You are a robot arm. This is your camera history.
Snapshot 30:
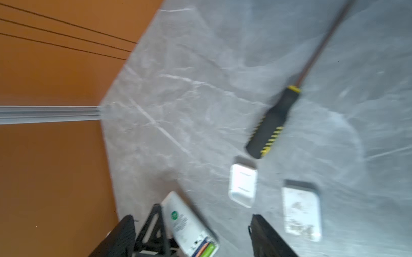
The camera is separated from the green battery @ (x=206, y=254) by 30.5cm.
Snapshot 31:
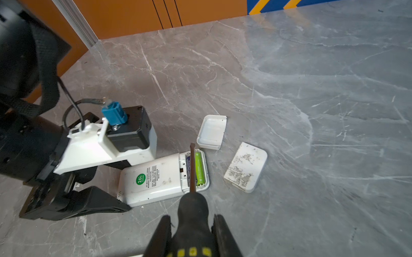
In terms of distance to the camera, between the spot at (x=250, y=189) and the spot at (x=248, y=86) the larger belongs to the spot at (x=248, y=86).
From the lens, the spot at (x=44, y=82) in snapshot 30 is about 46.1cm away.
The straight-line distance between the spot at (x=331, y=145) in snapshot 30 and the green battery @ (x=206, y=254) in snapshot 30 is 25.9cm.
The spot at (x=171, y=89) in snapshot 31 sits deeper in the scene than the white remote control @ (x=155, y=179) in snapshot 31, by 13.8cm.
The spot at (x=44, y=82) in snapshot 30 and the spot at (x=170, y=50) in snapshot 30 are 41.3cm apart.
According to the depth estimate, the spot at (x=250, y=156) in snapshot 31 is 22.4cm from the camera.
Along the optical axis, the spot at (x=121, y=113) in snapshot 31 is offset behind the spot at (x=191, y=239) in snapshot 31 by 6.8cm.
